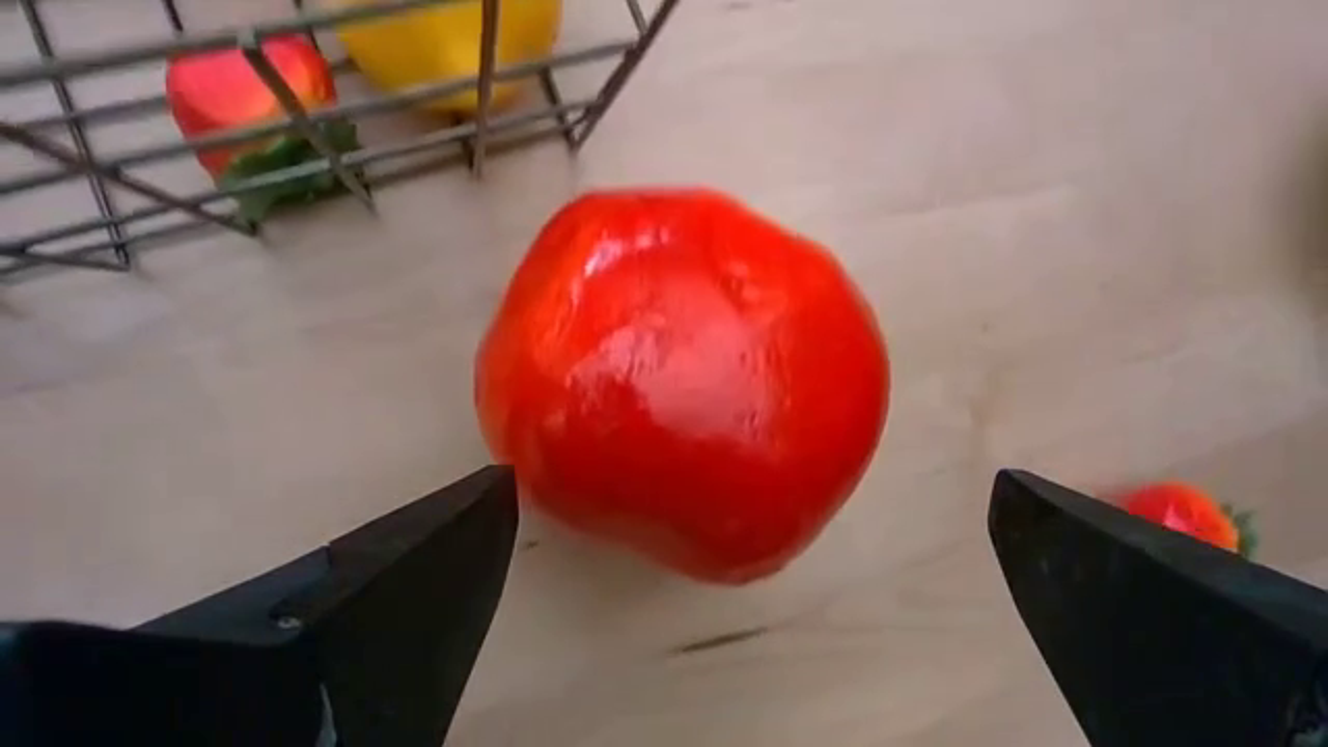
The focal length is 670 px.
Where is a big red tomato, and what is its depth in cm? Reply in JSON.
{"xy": [685, 384], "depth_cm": 11.1}
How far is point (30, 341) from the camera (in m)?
0.140
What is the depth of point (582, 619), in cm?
16.5
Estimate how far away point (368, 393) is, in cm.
15.6
